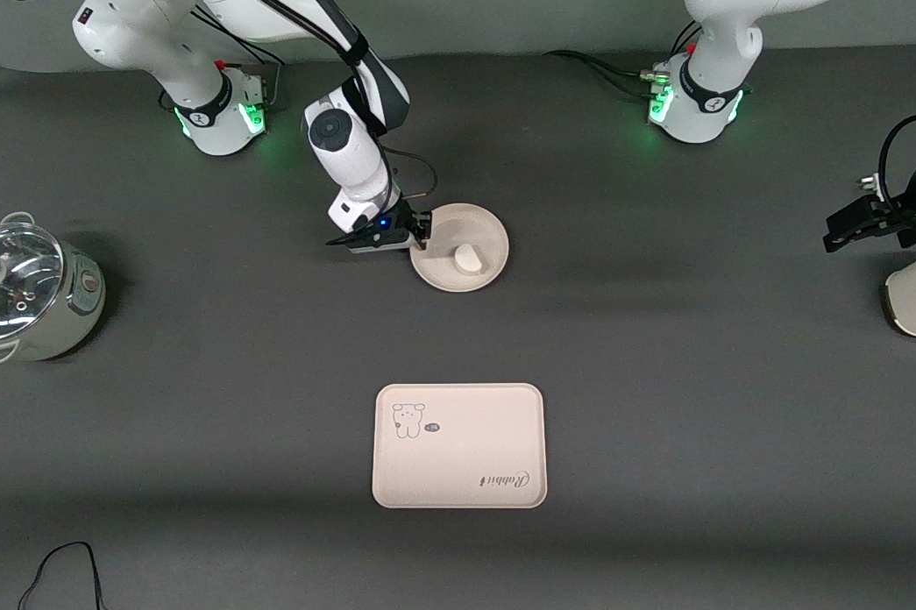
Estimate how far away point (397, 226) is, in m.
1.012
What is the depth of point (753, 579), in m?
0.930
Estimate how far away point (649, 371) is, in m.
1.056
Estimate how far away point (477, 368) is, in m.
1.074
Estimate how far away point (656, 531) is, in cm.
96.0
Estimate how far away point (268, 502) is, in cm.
100.4
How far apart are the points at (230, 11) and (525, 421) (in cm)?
77.6
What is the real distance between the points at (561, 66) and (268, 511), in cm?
112.5
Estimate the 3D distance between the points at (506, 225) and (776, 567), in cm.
76.2
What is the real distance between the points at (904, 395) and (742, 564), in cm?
43.1
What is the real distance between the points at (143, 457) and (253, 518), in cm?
24.0
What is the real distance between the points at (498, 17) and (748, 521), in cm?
111.2
